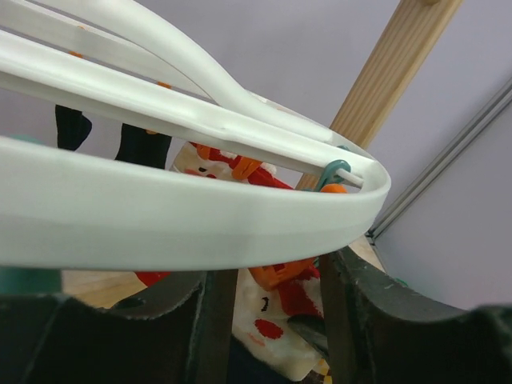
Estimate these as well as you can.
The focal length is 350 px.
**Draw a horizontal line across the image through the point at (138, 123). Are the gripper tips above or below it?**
The gripper tips appear below the point at (138, 123) in the image.

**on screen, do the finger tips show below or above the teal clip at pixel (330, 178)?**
The finger tips appear below the teal clip at pixel (330, 178) in the image.

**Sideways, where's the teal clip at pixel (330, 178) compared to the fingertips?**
That's 24 millimeters right.

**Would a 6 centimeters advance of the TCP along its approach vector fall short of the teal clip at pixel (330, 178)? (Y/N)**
N

